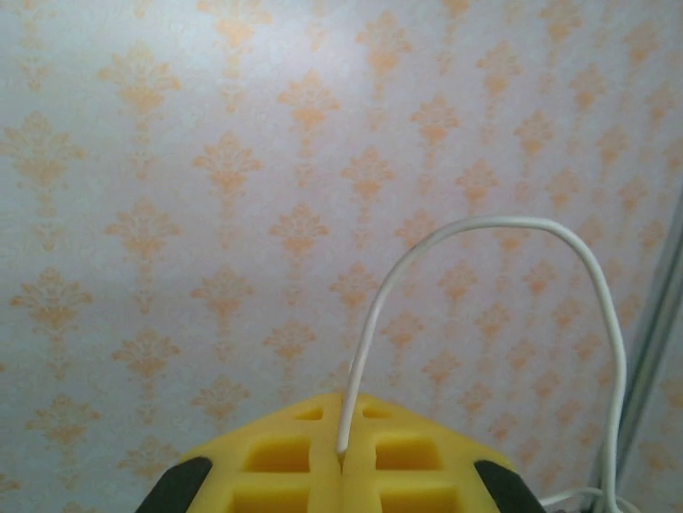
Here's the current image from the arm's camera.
lens-to-spot at pixel (567, 386) distance - 68.4 cm
the spot at pixel (188, 108) z-depth - 35.4 cm
the spot at pixel (591, 398) depth - 72.1 cm
less depth (the spot at pixel (506, 290) vs the spot at pixel (241, 437)) - the spot at pixel (241, 437)
the spot at pixel (299, 83) depth (from camera) - 38.3 cm
sensor-to-spot at pixel (172, 210) distance - 37.3 cm
